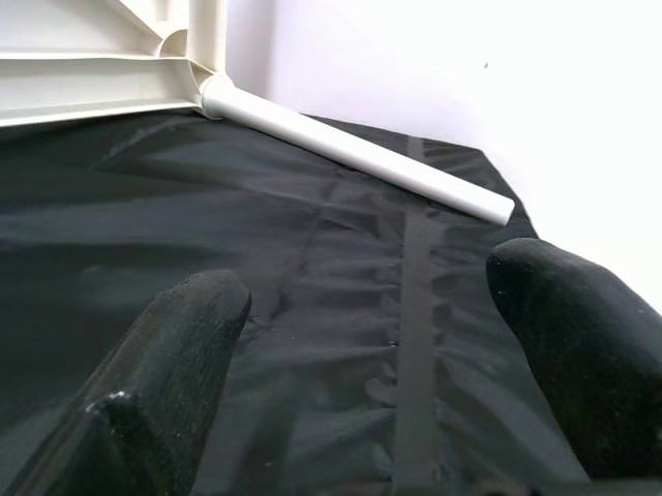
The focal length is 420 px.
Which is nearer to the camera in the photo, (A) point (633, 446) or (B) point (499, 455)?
(A) point (633, 446)

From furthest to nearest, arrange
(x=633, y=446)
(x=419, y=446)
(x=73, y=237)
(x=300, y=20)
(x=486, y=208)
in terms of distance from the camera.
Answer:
(x=300, y=20), (x=486, y=208), (x=73, y=237), (x=419, y=446), (x=633, y=446)

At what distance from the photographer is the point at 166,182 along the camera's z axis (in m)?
0.293

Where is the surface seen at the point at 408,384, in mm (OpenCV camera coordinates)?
(35, 64, 189)

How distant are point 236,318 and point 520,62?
0.556 metres

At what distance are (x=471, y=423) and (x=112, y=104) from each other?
12.95 inches

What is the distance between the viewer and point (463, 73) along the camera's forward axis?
1.749 feet

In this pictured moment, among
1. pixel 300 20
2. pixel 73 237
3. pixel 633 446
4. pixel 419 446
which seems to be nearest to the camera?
pixel 633 446

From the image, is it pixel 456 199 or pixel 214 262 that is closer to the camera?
pixel 214 262

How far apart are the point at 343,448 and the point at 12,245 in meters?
0.188

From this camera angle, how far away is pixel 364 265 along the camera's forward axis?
0.874 feet

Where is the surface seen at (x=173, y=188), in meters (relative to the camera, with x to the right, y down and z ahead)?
(-0.109, -0.039, 0.290)

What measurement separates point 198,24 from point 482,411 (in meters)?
0.400

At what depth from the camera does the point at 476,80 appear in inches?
21.02

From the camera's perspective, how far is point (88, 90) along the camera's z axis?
0.305 meters

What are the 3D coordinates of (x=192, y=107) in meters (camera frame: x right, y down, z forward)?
(-0.133, -0.132, 0.404)

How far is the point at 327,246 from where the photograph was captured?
0.910ft

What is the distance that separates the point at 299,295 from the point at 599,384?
0.576 feet

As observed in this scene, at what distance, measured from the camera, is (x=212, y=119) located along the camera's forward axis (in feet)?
1.351

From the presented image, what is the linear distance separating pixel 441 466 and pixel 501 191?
0.318m

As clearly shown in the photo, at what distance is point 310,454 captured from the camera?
155 millimetres

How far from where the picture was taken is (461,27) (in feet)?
1.678
